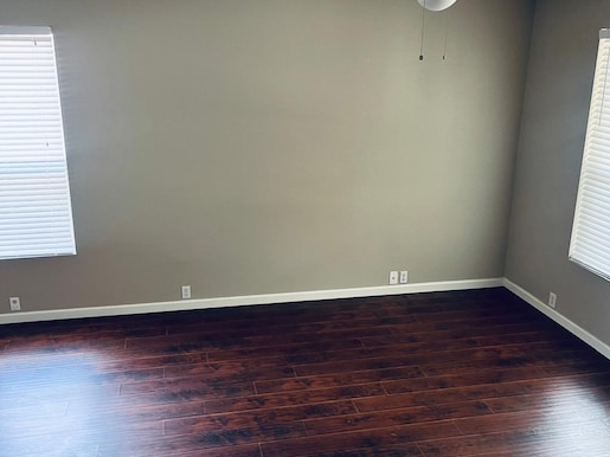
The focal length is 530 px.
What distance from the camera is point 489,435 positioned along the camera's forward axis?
313 cm

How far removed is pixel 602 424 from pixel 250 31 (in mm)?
3496

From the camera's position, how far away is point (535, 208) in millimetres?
4572

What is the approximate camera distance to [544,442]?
3082 mm

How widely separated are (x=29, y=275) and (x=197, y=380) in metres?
1.70

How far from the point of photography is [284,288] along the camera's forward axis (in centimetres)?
468

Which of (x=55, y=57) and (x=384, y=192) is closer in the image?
(x=55, y=57)

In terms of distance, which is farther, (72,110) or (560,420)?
(72,110)

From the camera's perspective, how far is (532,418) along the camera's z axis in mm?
3280

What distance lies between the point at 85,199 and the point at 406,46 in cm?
283

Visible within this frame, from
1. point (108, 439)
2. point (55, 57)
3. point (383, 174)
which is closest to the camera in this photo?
point (108, 439)

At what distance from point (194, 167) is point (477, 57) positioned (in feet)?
8.25

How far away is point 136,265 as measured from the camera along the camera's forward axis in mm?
4337

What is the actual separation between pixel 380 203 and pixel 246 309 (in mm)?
1472

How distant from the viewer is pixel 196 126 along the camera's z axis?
4.09 metres

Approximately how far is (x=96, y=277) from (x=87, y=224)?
457mm

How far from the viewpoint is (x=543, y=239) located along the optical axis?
4513 mm

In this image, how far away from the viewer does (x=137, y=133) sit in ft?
13.2

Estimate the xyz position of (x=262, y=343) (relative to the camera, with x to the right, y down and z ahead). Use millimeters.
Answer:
(-324, 870, 4045)

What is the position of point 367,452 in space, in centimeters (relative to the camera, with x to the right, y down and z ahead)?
(34, 122, 296)

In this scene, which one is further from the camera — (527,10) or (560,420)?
(527,10)

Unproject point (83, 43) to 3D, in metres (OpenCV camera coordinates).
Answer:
(-1.61, -1.35, 3.76)

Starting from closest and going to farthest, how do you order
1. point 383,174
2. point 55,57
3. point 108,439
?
point 108,439, point 55,57, point 383,174
